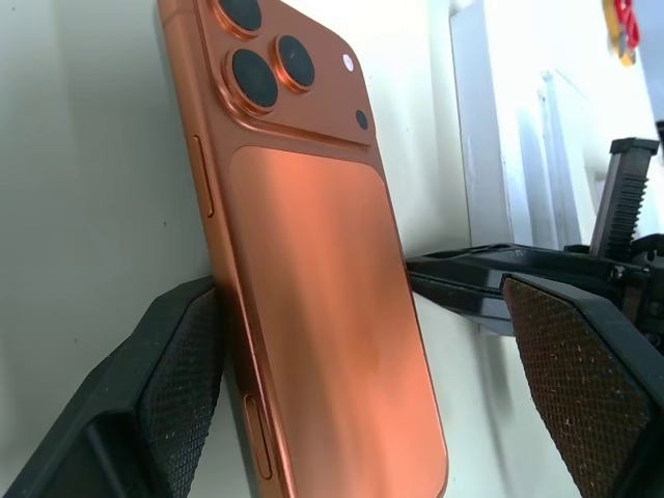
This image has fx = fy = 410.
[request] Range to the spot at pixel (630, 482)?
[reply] 0.062 meters
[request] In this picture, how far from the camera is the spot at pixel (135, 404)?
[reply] 0.056 meters
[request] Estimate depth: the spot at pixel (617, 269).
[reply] 0.141 meters
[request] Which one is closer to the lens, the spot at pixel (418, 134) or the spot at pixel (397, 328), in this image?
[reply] the spot at pixel (397, 328)
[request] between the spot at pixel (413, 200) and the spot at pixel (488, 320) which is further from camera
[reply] the spot at pixel (413, 200)
